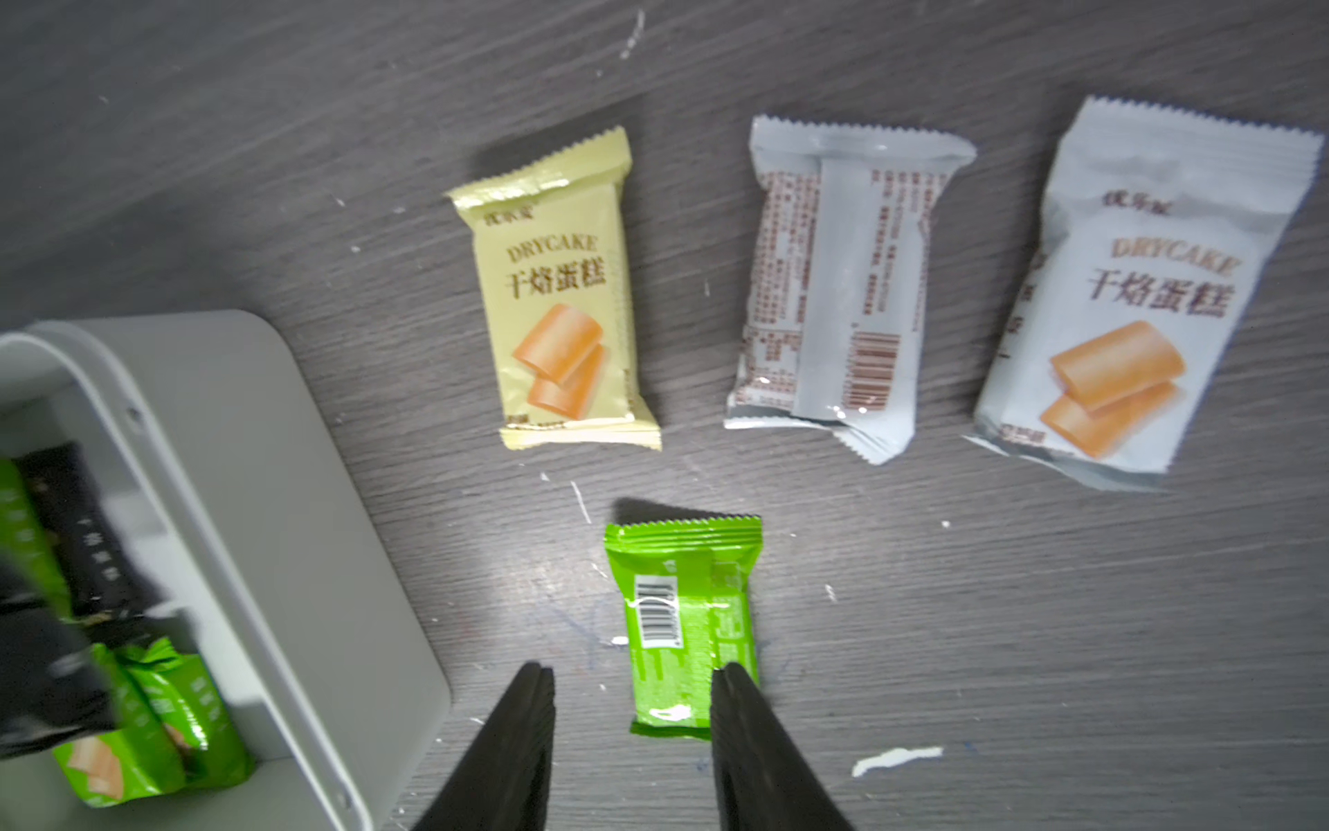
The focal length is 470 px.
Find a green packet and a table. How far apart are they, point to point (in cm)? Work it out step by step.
Green packet: at (682, 618), depth: about 16.1 cm
Table: at (1007, 648), depth: about 16.1 cm
Gap in the image plane: about 11.3 cm
Depth gap = 16.1 - 16.1 = 0.0 cm
Total distance = sqrt(gap in the image plane^2 + depth gap^2) = sqrt(11.3^2 + 0.0^2) = 11.3 cm
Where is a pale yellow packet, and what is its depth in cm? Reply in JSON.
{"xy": [562, 296], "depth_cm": 14.0}
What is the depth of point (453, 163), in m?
0.149
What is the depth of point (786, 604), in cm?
17.0
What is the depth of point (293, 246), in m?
0.165
